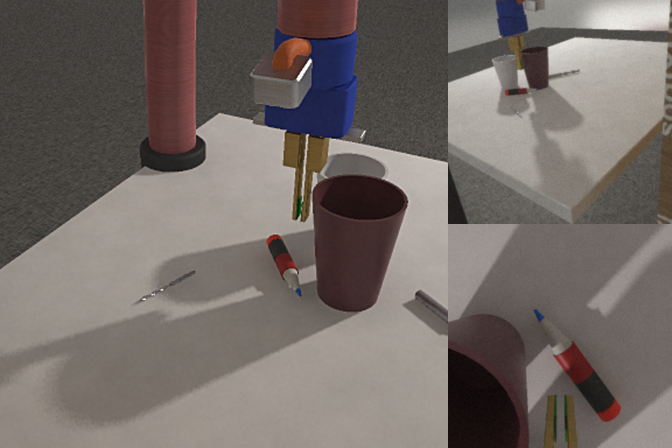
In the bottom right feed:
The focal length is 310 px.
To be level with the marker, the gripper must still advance 5 cm.
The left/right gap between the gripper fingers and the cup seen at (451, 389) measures 8 cm left.
